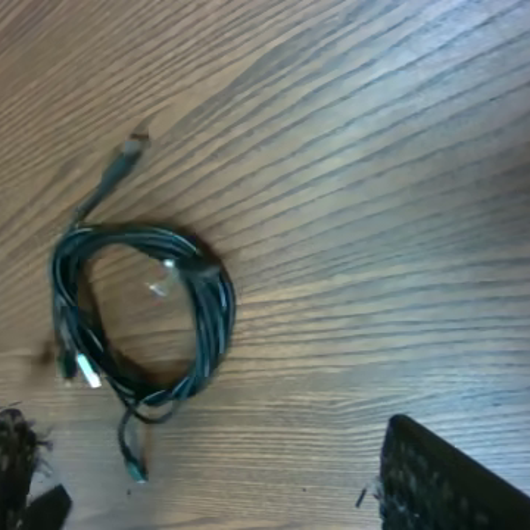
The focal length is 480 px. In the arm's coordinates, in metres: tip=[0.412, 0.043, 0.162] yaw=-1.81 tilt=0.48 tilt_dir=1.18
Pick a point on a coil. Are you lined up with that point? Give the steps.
Coil: at (140, 318)
Going straight down, the gripper lands at: (373, 227)
Error right in the image ≈ -0.148 m
Error up in the image ≈ -0.086 m
Image right, in the arm's axes = (cos(yaw), sin(yaw)) = (cos(-1.81), sin(-1.81)) = (-0.237, -0.972)
Image up, in the arm's axes = (-sin(yaw), cos(yaw)) = (0.972, -0.237)
Move = error right × image right + error up × image up = -0.148 × (-0.237, -0.972) + (-0.086) × (0.972, -0.237) = (-0.049, 0.164) m
New position = tip + move = (0.412, 0.043) + (-0.049, 0.164) = (0.363, 0.207) m
Distance to move = √((-0.049)² + 0.164²) = 0.171 m
Lined up (within 0.02 m)? 0.171 ≥ 0.02, so no
